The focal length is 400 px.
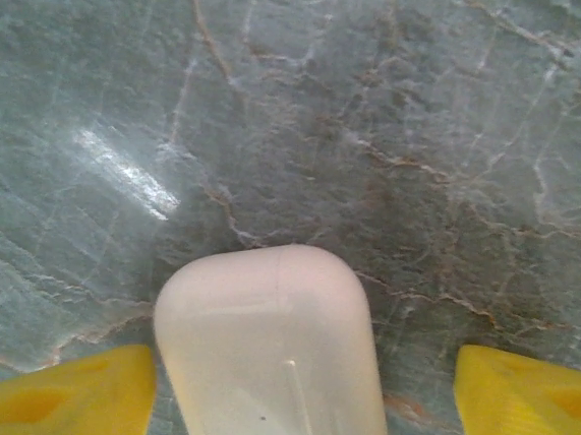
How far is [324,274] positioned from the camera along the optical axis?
0.07 metres

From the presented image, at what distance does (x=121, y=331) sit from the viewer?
103mm

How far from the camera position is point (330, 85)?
0.08 meters

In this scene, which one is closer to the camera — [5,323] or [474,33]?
[474,33]

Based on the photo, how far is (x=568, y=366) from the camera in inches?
3.43

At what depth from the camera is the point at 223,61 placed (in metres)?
0.08

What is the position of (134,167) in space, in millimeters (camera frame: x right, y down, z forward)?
(-34, -11, 88)

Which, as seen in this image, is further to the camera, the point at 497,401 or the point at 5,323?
the point at 5,323

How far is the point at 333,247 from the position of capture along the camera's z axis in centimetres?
8.7

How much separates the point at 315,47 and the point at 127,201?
2.09 inches

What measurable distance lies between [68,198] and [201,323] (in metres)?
0.04

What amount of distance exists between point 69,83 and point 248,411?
0.08 metres

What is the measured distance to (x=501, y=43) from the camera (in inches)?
2.73

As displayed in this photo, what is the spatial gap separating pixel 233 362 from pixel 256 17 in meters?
0.07

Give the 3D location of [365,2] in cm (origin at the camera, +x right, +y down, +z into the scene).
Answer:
(1.4, -3.9, 7.1)

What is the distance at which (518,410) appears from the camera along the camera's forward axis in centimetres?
6.6

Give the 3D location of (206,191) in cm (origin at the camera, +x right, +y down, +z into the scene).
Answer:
(-1.8, -0.6, 8.7)

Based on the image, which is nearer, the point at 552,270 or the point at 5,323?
the point at 552,270

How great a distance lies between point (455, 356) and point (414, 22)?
7.2 centimetres

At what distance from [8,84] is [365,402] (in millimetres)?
100

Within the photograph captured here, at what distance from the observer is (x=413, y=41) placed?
7.1cm
